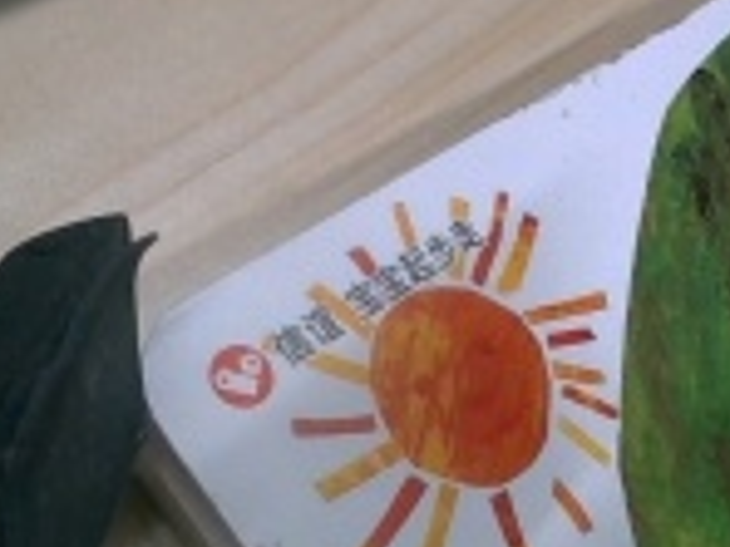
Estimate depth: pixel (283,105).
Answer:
15.0 cm
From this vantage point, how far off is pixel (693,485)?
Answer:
12.7 cm
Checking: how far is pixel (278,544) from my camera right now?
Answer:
11.4 cm
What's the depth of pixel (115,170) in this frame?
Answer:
13.7 cm
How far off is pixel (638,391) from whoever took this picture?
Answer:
13.4 cm
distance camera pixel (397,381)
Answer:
12.6 cm
